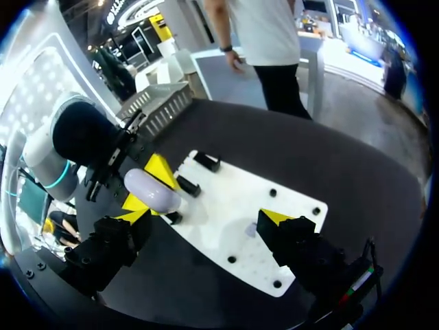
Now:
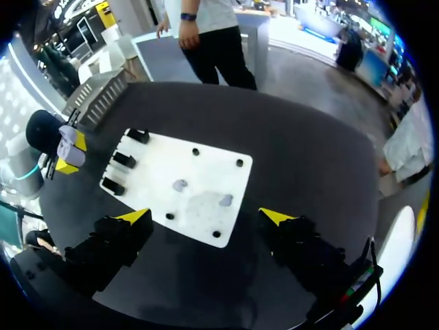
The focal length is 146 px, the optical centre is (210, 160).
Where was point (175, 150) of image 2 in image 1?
[251, 187]
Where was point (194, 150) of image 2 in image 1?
[272, 190]
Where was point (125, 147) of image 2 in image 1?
[190, 172]
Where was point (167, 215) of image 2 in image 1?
[229, 258]
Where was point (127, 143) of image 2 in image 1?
[192, 167]
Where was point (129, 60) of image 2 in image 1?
[187, 75]
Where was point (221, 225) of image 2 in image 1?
[284, 276]
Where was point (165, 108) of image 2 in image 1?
[238, 136]
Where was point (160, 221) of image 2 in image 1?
[219, 261]
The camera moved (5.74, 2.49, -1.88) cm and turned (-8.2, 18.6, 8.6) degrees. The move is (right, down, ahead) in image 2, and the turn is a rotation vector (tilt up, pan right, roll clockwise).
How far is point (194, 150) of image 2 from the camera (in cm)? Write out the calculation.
Match in image 1: (272, 190)
Lens distortion: too large to triangulate
Estimated depth ≈ 25.8 cm
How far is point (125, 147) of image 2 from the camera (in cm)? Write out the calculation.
Match in image 1: (190, 172)
Lens distortion: too large to triangulate
Estimated depth ≈ 29.5 cm
